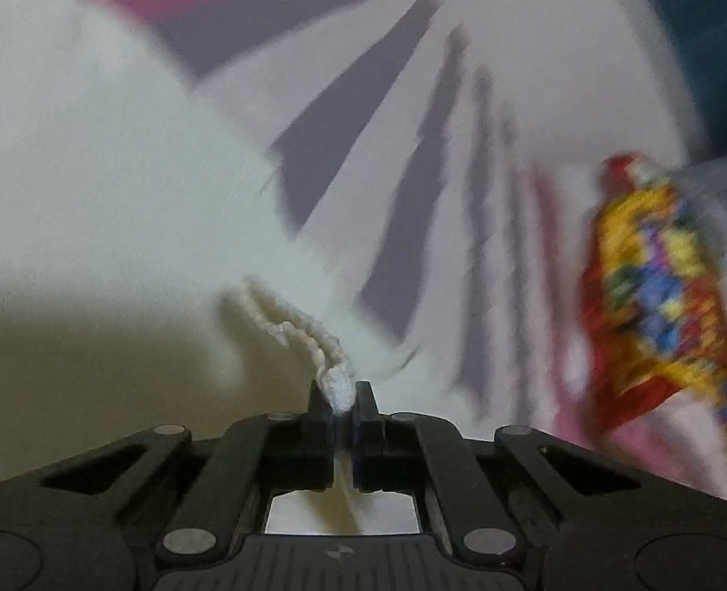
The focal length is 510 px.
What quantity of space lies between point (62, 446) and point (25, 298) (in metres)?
0.049

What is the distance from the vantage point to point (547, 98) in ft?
3.468

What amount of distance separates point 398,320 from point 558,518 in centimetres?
26.9

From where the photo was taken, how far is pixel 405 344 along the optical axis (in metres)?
0.330

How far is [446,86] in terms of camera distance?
72.7 cm

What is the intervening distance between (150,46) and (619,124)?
3.684 feet

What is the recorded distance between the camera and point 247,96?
290 mm

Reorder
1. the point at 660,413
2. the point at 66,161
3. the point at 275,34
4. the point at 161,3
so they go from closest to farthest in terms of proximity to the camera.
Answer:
the point at 66,161, the point at 161,3, the point at 275,34, the point at 660,413

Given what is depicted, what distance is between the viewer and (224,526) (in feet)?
0.209

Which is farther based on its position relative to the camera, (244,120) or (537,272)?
(537,272)

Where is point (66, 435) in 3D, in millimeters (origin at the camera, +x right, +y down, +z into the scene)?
(-91, 45, 136)

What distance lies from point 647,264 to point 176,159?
2.325 ft

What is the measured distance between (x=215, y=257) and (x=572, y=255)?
0.700 meters

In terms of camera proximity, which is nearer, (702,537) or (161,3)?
(702,537)

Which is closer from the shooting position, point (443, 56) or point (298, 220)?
point (298, 220)

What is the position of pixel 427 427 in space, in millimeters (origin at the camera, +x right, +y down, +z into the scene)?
(13, 27, 102)

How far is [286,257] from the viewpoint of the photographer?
264 millimetres

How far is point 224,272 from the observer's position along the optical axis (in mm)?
223

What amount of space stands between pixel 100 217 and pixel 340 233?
0.547ft

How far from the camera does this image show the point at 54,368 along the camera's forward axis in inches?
5.57

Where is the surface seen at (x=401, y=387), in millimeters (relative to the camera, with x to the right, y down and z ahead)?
(23, 55, 306)

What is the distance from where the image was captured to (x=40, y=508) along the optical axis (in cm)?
6.0

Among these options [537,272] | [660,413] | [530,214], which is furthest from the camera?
[530,214]
